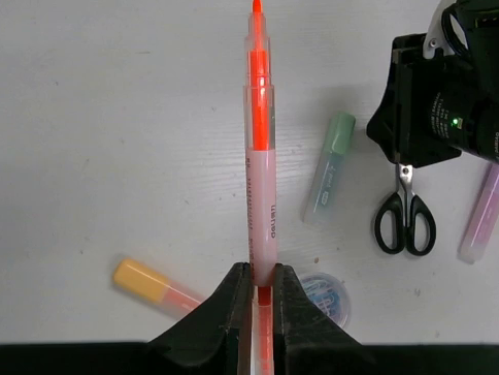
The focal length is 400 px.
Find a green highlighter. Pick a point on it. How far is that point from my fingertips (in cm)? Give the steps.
Where the fingertips would meet: pixel (266, 272), depth ≈ 14.9 cm
Green highlighter: pixel (317, 214), depth ≈ 38.5 cm
Ahead = object depth - fingertip depth = 38.5 - 14.9 = 23.6 cm
Right of the fingertips ≈ 3.9 cm
Down from the fingertips ≈ -2.9 cm
Total distance = sqrt(ahead^2 + right^2 + down^2) = sqrt(23.6^2 + 3.9^2 + (-2.9)^2) = 24.1 cm
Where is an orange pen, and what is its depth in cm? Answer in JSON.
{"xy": [260, 92], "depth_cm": 12.4}
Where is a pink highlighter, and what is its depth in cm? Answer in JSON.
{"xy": [498, 181], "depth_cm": 41.9}
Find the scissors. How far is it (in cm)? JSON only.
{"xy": [406, 207], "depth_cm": 40.3}
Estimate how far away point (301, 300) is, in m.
0.105
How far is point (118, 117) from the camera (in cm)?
36.3
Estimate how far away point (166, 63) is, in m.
0.378
